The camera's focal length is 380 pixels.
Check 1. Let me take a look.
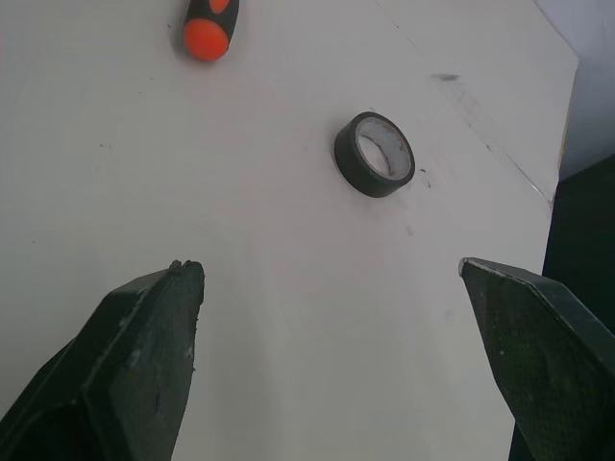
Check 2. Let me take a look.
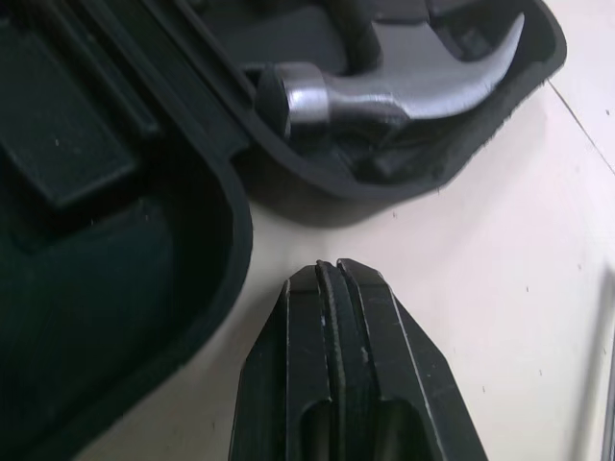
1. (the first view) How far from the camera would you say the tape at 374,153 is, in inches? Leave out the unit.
9.5
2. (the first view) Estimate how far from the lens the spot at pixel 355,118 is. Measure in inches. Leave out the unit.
8.8
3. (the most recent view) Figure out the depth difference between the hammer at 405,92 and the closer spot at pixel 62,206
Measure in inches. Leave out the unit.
1.2
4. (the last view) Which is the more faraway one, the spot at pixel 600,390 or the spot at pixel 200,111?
spot at pixel 600,390
